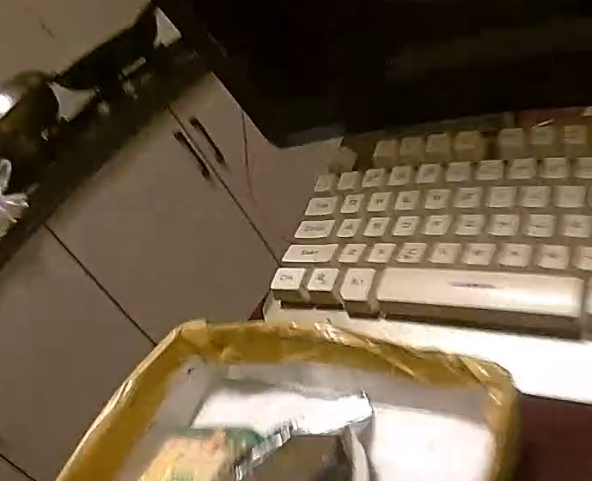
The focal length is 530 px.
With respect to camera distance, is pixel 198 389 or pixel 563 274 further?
pixel 198 389

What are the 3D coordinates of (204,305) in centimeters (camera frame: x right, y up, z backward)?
(-19.6, -13.7, -111.8)

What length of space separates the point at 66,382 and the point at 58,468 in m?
0.166

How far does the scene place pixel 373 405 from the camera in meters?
0.227

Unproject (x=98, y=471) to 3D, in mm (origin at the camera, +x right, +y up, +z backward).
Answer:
(-98, -111, -229)

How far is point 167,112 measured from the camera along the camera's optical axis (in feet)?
3.491

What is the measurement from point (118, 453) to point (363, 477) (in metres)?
0.131

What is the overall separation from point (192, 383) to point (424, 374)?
5.15 inches

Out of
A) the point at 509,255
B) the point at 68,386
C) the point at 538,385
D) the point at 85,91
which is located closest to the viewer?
the point at 538,385

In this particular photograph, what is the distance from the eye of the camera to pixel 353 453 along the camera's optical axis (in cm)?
18.7

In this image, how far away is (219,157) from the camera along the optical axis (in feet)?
3.785

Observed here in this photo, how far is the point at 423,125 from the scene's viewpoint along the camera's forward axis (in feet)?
1.073

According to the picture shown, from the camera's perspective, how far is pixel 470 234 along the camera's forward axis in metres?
0.251

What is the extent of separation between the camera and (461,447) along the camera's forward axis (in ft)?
0.623

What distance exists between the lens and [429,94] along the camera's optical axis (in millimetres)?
309

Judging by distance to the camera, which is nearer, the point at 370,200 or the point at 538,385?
the point at 538,385

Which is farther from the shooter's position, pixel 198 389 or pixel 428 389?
pixel 198 389

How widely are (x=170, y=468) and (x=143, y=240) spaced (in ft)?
2.739

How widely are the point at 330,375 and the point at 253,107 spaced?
220 millimetres

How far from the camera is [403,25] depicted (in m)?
0.279

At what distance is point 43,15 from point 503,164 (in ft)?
4.690

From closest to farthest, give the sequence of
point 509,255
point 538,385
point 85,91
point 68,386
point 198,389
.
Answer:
point 538,385, point 509,255, point 198,389, point 68,386, point 85,91

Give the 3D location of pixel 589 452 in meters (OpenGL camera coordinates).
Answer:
(0.112, -0.072, -0.165)
